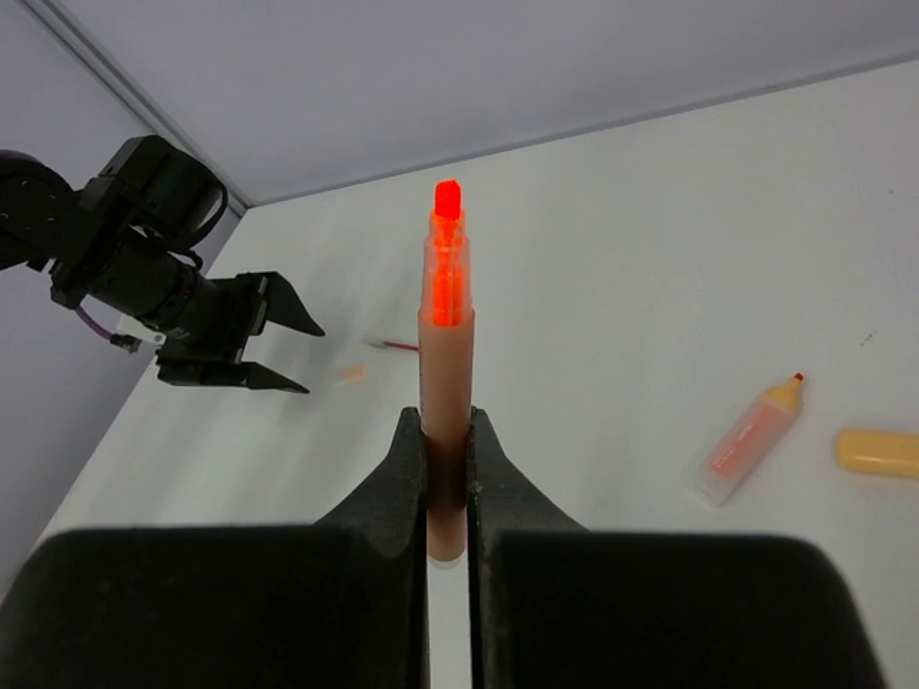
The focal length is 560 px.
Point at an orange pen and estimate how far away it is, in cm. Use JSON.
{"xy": [445, 315], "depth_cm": 10.3}
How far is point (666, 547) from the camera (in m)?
0.03
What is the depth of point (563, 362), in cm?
45.5
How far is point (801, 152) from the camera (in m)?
0.47
